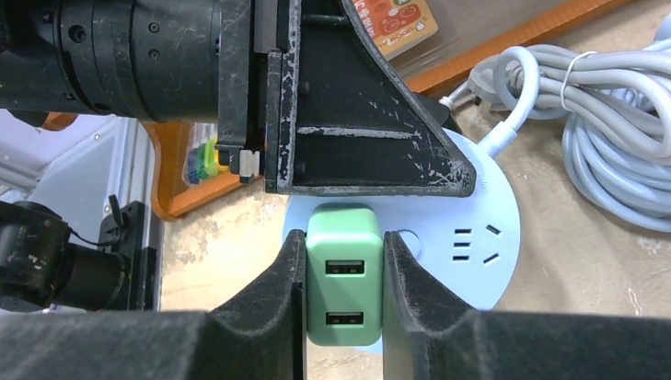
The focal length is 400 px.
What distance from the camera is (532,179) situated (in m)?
0.273

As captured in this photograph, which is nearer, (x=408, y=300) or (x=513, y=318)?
(x=513, y=318)

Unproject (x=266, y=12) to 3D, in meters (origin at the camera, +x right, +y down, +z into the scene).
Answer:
(-0.023, -0.059, 0.134)

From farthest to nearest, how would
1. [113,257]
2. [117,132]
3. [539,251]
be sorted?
[117,132], [113,257], [539,251]

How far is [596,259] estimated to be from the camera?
0.764ft

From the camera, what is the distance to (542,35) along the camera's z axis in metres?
0.288

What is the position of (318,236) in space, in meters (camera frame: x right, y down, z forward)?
(-0.005, 0.014, 0.124)

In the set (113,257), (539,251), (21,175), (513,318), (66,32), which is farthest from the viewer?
(21,175)

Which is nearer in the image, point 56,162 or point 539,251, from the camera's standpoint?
point 539,251

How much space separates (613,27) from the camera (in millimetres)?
283

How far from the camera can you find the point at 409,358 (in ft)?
0.207

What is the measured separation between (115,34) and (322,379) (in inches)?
10.08

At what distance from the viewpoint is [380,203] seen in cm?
16.9

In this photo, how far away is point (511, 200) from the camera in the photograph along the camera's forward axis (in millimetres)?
171

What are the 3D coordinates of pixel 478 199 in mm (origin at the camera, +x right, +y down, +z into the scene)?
(62, 4, 171)

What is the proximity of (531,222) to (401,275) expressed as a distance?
200mm

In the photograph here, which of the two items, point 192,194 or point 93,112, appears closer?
point 93,112

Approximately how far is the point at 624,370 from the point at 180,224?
1.546 ft

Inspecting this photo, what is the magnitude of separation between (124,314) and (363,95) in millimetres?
125

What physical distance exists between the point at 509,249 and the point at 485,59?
0.162 meters

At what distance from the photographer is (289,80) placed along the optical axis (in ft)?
0.439

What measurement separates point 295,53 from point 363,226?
61 millimetres

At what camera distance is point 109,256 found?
44.1 centimetres
